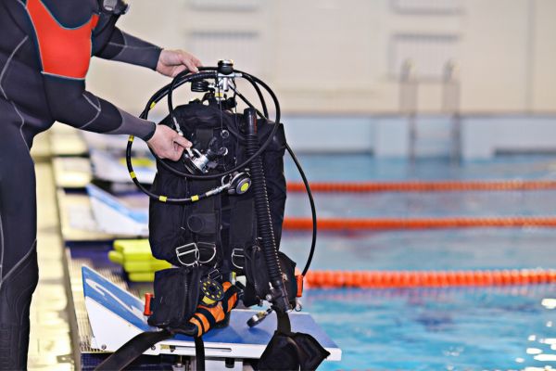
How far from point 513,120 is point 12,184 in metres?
17.6

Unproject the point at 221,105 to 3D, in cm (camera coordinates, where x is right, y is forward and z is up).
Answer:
(-17, 519, 24)

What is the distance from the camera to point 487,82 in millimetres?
24078

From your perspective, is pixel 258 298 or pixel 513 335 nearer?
pixel 258 298

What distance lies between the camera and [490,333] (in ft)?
24.3

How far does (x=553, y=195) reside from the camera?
15279 mm

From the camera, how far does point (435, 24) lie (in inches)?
927

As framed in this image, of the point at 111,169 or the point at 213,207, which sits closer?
the point at 213,207

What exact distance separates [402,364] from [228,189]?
5.82ft

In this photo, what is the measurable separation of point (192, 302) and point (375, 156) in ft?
51.8

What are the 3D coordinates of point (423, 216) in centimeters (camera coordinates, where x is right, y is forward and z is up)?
(108, 1310, -23)

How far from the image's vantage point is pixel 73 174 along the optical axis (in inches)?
493

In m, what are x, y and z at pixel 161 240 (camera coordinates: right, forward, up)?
(-0.34, 5.08, -0.16)

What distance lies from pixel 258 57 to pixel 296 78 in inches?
23.0

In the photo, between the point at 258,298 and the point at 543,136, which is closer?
the point at 258,298

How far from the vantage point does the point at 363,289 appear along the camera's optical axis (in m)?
8.99

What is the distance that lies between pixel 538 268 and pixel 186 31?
1292 cm

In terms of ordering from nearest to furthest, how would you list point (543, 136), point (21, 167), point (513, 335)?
point (21, 167) → point (513, 335) → point (543, 136)

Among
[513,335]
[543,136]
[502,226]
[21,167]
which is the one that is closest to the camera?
[21,167]

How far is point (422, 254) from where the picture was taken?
1063 cm

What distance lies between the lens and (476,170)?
18366mm

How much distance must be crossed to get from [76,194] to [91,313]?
6151 mm

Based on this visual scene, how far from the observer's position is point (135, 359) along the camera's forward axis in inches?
203
